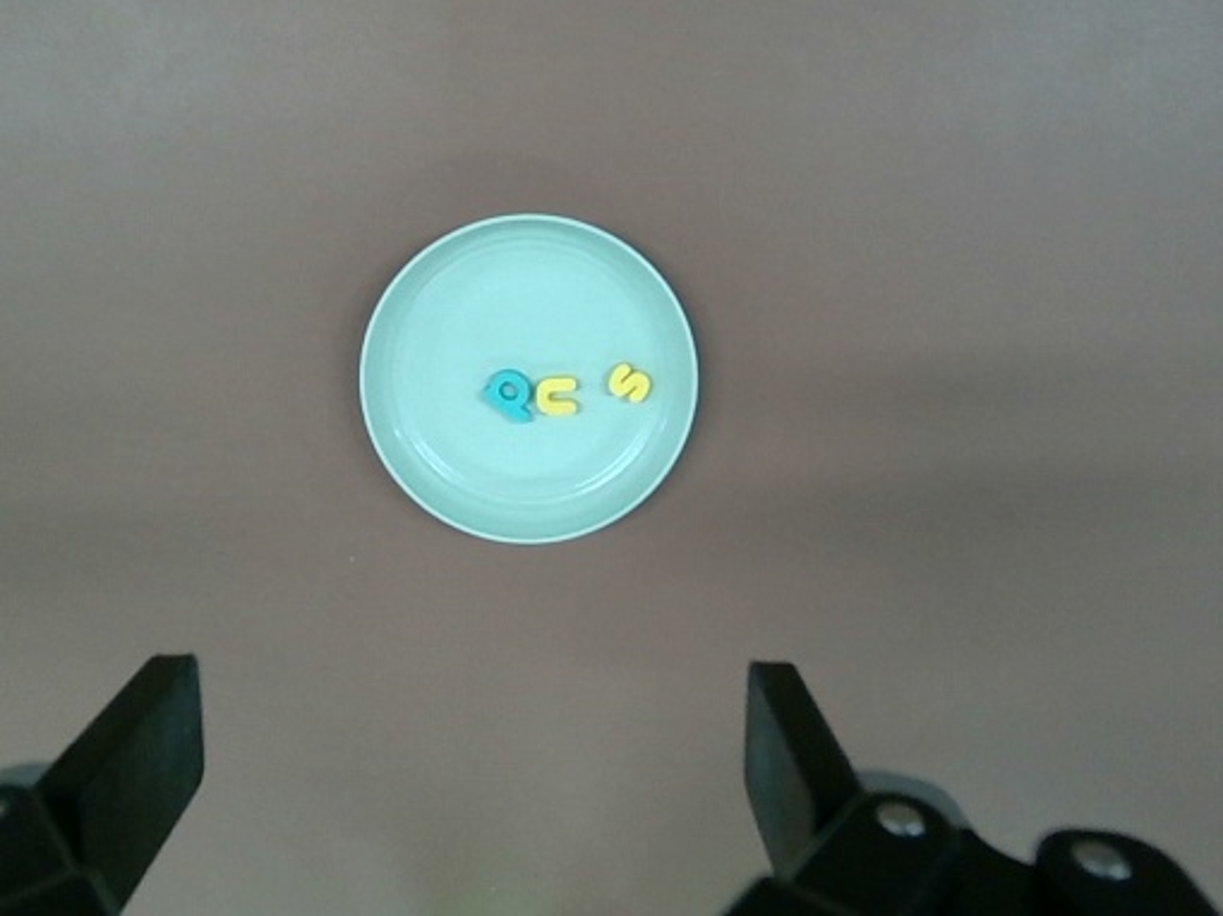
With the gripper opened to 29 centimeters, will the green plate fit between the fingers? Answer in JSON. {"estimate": true}
